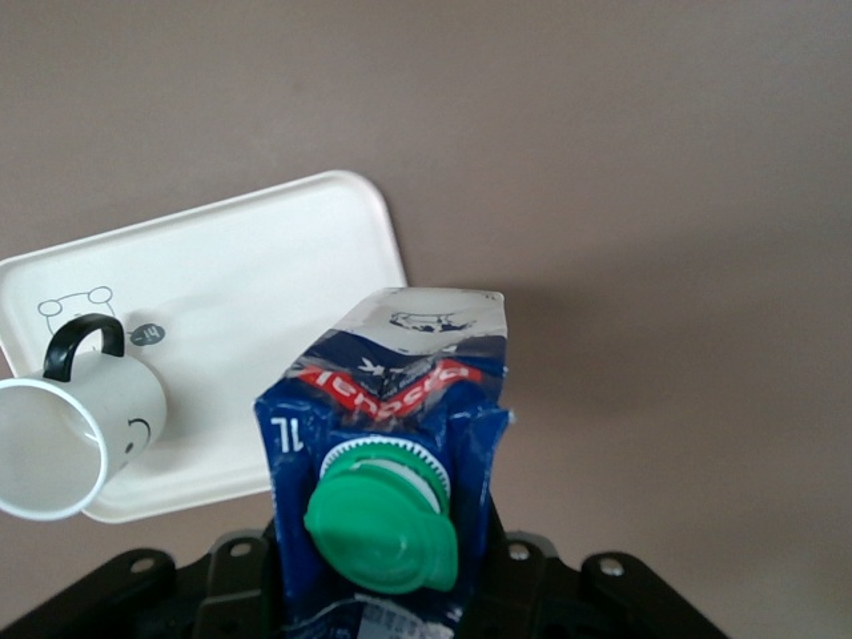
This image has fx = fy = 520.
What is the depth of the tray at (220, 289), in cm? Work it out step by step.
Real size ≈ 22.0 cm
Opposite edges: (176, 214), (252, 493)
Size in pixels = sqrt((252 - 176)^2 + (493 - 214)^2) = 289 px
Depth = focal length * real size / size in pixels = 520 * 22.0 / 289 = 39.6 cm
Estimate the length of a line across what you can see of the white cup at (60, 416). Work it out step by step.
Real size ≈ 7.4 cm
Opposite edges: (27, 377), (112, 475)
Size in pixels = sqrt((112 - 27)^2 + (475 - 377)^2) = 130 px
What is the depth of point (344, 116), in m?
0.353
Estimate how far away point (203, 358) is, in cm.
38.3
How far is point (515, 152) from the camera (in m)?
0.356
